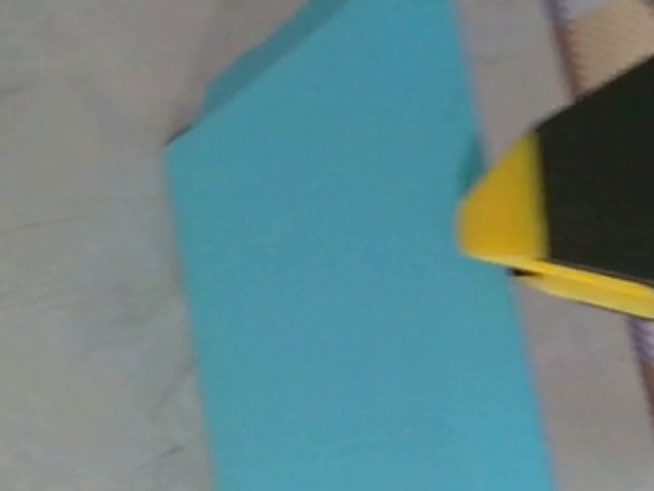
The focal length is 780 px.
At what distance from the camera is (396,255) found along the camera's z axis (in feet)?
0.85

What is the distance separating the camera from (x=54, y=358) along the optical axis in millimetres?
319

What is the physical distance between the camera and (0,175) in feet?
1.07

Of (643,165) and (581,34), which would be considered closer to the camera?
(643,165)

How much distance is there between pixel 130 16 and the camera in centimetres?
39.9

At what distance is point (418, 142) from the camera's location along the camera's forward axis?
253 mm

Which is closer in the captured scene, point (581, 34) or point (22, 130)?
point (22, 130)

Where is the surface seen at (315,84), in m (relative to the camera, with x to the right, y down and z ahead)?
(-0.004, -0.059, 0.291)

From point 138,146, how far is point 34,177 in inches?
2.27

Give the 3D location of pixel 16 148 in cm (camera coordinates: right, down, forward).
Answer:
(-13.3, -4.1, 33.5)

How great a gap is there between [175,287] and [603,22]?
1.951ft

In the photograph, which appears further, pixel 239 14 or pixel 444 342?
pixel 239 14

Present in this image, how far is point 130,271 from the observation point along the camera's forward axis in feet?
1.17

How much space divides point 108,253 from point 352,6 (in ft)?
0.51

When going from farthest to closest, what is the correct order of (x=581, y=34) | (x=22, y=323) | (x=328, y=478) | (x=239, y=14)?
(x=581, y=34) → (x=239, y=14) → (x=22, y=323) → (x=328, y=478)

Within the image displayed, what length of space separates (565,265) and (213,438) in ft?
0.69

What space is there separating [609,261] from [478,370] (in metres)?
0.06

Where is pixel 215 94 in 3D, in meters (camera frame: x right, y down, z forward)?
(-0.051, -0.069, 0.364)

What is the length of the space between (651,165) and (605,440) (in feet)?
1.57

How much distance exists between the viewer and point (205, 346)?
35.6 centimetres

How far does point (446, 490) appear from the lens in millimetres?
241

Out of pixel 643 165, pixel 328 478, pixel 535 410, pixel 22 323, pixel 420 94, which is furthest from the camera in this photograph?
pixel 22 323

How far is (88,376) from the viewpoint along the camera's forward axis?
1.073 feet
